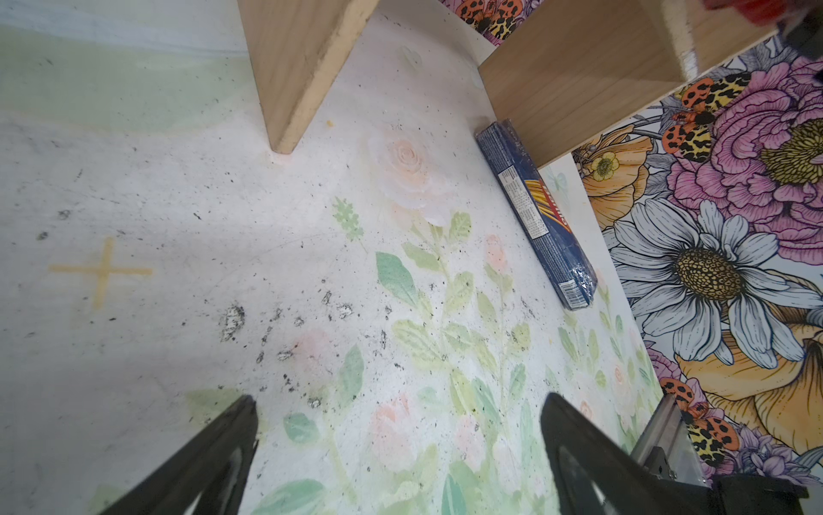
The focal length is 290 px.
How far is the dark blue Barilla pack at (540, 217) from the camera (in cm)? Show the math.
Real size ≈ 26.5 cm
Opposite edges: (490, 125), (588, 305)
Size in pixels = √((588 − 490)² + (305 − 125)²) = 205 px
Depth = focal length × real size ÷ size in pixels = 290 × 26.5 ÷ 205 = 37.5 cm
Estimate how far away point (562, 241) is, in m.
0.389
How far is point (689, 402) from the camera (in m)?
0.593
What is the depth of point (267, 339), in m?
0.169
